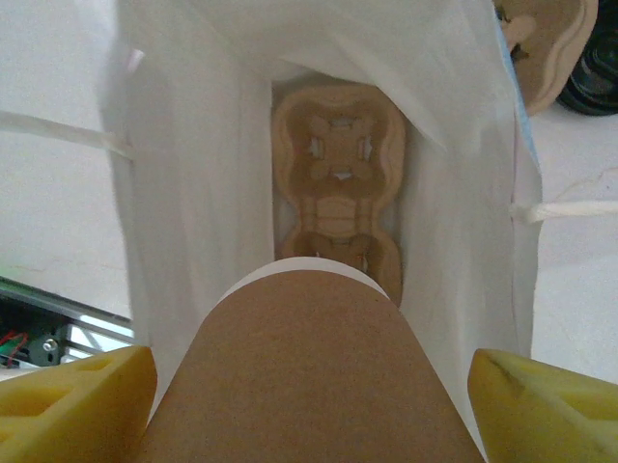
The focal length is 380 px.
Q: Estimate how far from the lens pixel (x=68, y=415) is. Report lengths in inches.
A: 2.5 inches
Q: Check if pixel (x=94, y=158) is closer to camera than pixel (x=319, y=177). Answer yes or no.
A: No
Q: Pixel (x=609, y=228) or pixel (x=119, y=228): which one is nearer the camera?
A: Pixel (x=609, y=228)
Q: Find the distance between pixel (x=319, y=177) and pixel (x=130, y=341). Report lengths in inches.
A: 11.4 inches
